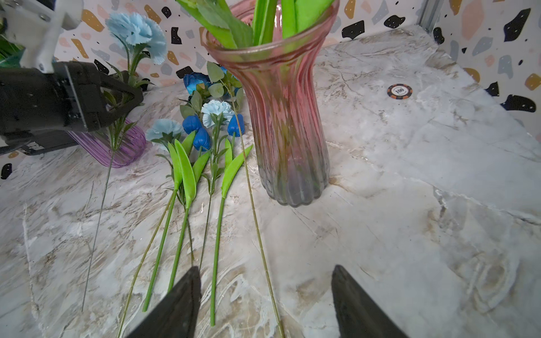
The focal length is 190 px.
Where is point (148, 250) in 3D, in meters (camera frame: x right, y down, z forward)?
(-0.186, 0.122, 0.299)

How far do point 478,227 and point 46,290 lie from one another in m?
0.616

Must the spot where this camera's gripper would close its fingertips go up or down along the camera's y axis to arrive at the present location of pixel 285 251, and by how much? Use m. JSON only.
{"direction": "down", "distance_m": 0.054}

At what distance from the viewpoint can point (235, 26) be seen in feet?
0.440

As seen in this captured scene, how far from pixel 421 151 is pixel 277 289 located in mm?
276

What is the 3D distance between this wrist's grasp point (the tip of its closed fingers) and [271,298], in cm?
16.2

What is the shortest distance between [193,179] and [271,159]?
0.575 ft

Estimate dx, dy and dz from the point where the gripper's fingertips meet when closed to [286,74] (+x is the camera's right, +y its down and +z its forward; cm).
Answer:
(1.4, -11.5, 4.5)

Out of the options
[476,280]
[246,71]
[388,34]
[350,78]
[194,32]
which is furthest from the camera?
[194,32]

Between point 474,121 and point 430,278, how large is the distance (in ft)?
0.790

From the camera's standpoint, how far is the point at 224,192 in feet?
1.037

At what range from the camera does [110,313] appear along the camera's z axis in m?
0.261

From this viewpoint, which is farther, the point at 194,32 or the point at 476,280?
the point at 194,32

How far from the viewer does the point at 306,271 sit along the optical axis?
23.4 centimetres

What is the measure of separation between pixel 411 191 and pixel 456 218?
52mm

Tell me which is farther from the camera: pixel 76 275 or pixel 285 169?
pixel 76 275

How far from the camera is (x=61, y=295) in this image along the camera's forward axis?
0.292 meters

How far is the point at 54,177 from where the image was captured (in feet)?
1.528

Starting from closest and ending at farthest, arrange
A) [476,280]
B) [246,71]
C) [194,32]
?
[246,71]
[476,280]
[194,32]

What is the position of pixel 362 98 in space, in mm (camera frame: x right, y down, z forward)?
(185, -125, 366)

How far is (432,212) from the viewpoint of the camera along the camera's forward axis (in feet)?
0.775

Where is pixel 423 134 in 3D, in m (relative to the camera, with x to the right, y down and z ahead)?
(0.247, -0.049, 0.296)

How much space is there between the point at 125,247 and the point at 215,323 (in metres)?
0.198

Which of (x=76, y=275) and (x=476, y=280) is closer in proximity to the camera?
(x=476, y=280)

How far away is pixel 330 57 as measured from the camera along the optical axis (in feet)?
1.533

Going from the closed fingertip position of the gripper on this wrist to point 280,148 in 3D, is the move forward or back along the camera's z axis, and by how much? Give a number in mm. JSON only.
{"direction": "forward", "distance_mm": 111}

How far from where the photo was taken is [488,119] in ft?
0.932
